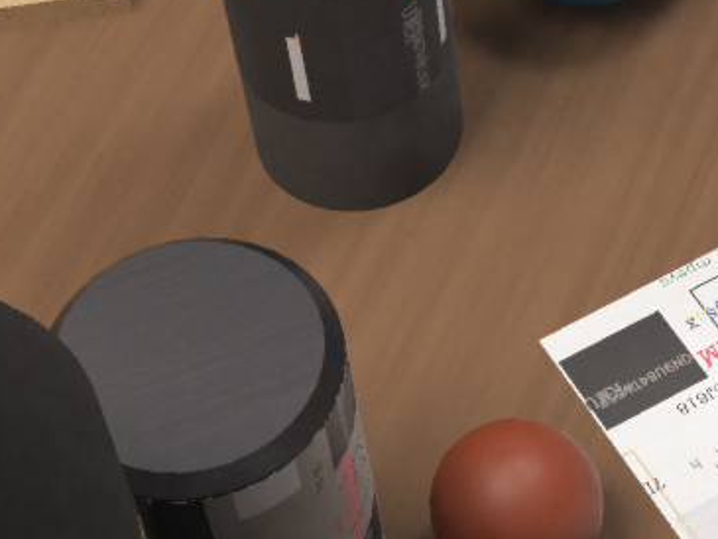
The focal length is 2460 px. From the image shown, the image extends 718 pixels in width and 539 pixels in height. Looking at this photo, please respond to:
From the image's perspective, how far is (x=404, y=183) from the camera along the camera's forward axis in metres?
0.68

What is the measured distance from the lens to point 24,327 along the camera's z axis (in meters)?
0.43

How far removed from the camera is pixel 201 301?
0.53 metres

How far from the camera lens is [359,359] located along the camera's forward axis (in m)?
0.66

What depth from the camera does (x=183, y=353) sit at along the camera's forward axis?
520mm

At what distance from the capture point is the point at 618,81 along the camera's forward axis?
707 millimetres

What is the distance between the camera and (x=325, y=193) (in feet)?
2.25

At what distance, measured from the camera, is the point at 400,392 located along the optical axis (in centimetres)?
65.4
